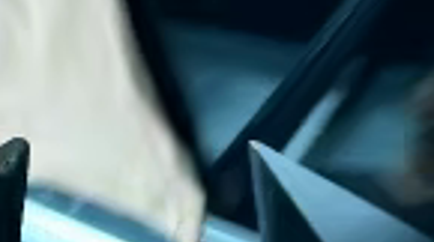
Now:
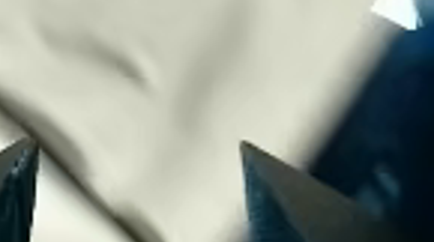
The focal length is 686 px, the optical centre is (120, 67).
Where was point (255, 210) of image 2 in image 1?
on the gripper
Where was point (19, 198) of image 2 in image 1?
on the gripper
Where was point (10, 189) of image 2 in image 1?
on the gripper
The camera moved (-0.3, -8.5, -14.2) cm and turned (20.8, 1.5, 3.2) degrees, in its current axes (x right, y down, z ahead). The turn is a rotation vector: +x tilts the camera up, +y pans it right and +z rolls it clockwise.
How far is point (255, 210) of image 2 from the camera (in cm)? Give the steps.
In image 1: it moves with the camera, so can't triangulate
Depth by eye ≈ 14.9 cm
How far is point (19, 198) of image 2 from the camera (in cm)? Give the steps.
In image 1: it moves with the camera, so can't triangulate
Depth by eye ≈ 14.8 cm
